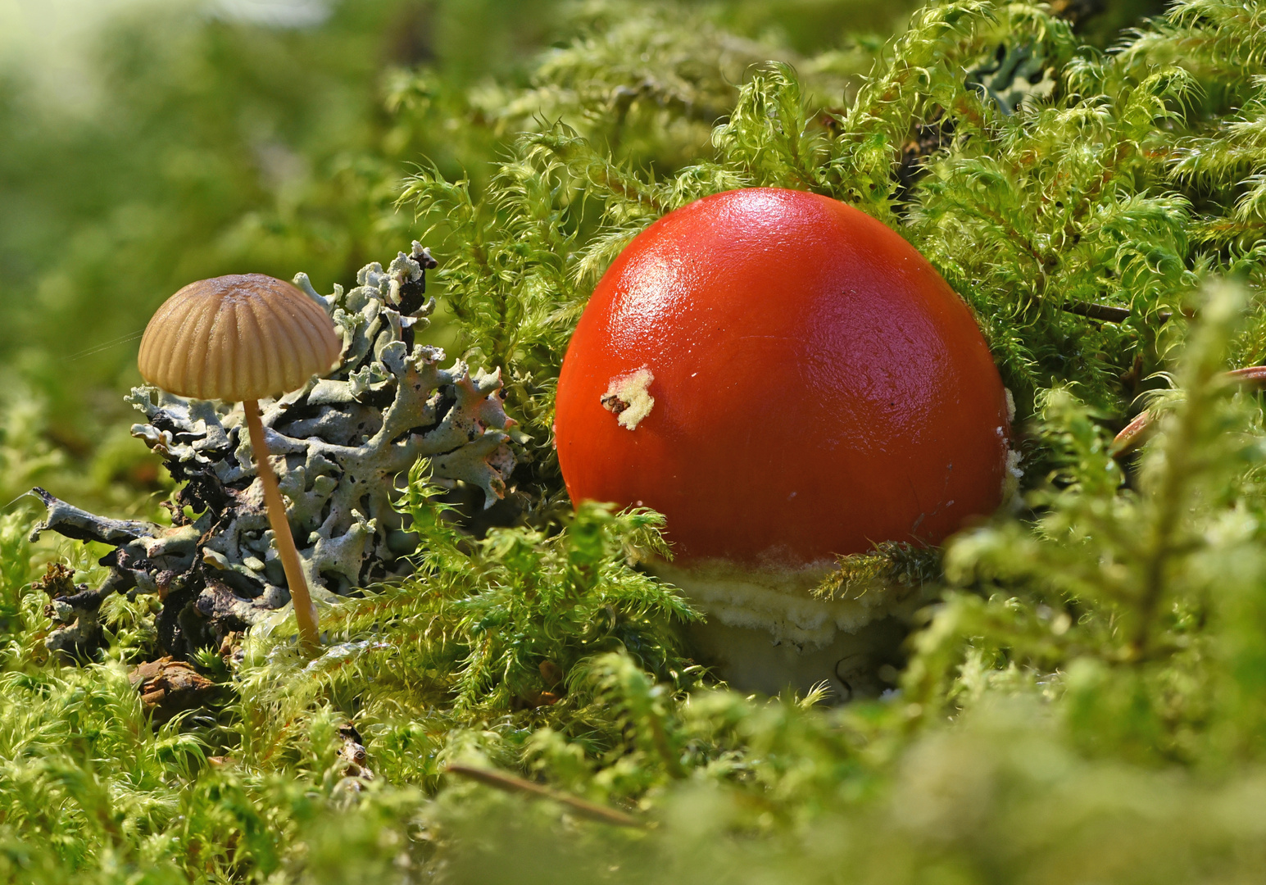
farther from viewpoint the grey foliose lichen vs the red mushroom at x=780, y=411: The grey foliose lichen
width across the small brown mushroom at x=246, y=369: 19 mm
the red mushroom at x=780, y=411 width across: 47 mm
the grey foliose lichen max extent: 61 mm
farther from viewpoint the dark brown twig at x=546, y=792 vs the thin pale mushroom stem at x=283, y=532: The thin pale mushroom stem
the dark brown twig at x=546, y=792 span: 17 mm
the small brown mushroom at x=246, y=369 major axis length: 37 mm
